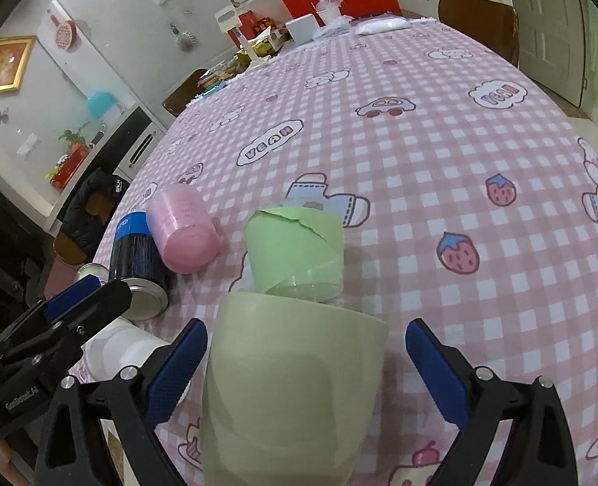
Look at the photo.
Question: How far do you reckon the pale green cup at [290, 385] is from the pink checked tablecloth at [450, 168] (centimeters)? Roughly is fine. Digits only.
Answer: 19

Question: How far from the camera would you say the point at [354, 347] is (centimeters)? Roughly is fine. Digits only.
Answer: 9

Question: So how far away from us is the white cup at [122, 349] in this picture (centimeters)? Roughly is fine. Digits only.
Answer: 14

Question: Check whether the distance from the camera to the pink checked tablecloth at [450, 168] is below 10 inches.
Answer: Yes.

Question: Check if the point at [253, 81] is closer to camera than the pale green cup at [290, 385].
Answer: No.

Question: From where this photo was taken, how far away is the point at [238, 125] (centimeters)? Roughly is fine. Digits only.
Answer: 39

